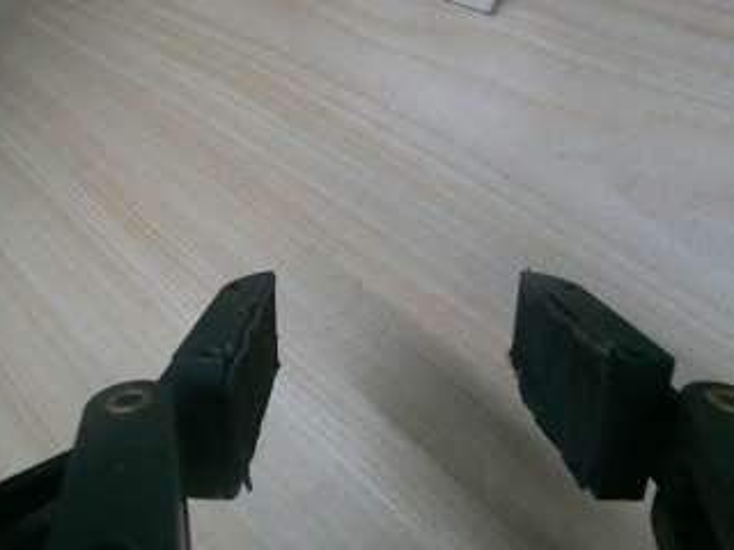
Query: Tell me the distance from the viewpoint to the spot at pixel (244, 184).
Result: 168 mm.
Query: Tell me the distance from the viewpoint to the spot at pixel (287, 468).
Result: 137 mm.
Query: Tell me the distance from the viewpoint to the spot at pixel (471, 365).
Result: 132 mm.
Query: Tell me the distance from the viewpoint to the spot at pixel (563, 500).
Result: 119 mm.
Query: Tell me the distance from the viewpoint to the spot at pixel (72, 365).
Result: 165 mm.
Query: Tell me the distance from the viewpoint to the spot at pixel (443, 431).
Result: 129 mm.
